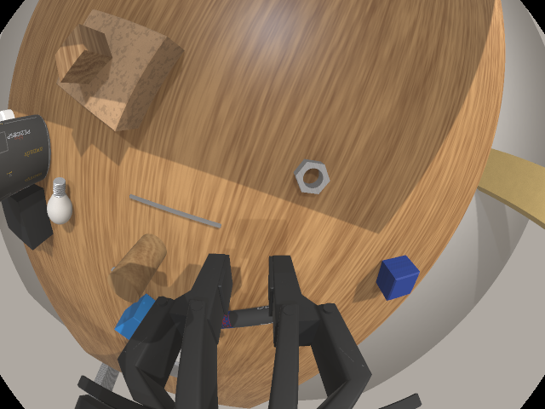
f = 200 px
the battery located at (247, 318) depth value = 0.164 m
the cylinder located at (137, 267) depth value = 0.110 m
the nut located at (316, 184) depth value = 0.126 m
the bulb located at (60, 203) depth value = 0.108 m
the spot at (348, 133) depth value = 0.119 m
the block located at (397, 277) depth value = 0.137 m
